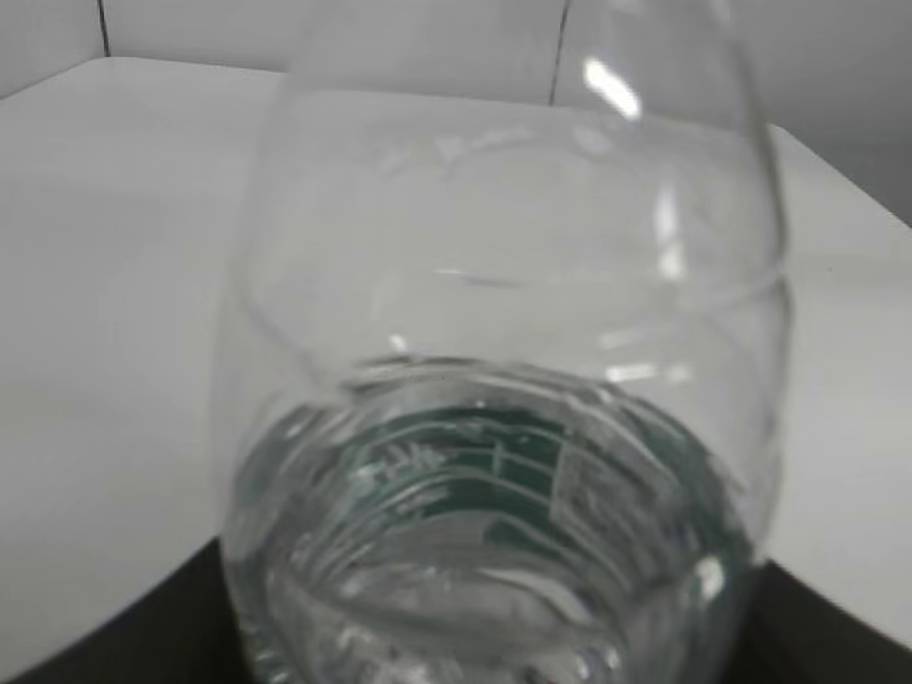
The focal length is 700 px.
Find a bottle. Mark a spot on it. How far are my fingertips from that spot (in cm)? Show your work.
Where the fingertips would meet: at (472, 525), depth ≈ 12.0 cm
Bottle: at (499, 356), depth ≈ 28.5 cm
Ahead = object depth - fingertip depth = 28.5 - 12.0 = 16.5 cm
Right of the fingertips ≈ 1.5 cm
Down from the fingertips ≈ -2.0 cm
Total distance = √(ahead² + right² + down²) = √(16.5² + 1.5² + (-2.0)²) = 16.7 cm
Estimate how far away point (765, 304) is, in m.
0.35
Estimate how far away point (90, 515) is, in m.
0.20
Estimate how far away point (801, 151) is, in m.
0.58
